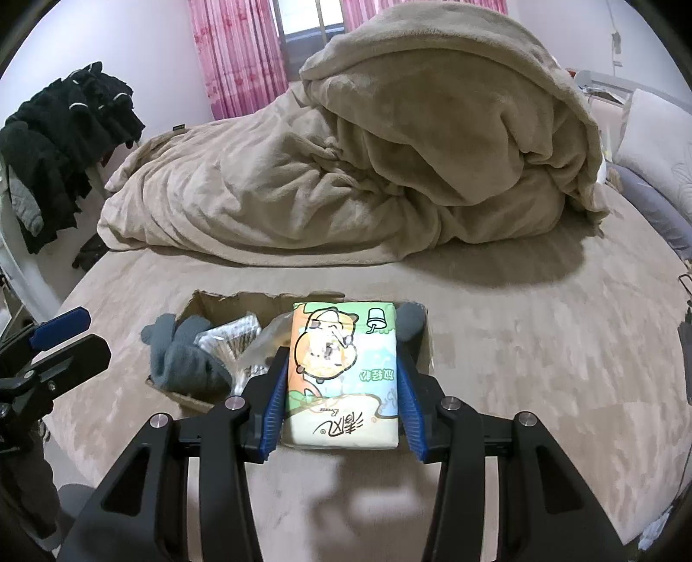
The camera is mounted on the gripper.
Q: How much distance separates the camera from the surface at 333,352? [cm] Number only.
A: 10.4
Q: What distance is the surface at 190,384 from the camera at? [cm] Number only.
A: 20.1
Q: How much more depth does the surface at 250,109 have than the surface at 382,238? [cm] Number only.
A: 183.7
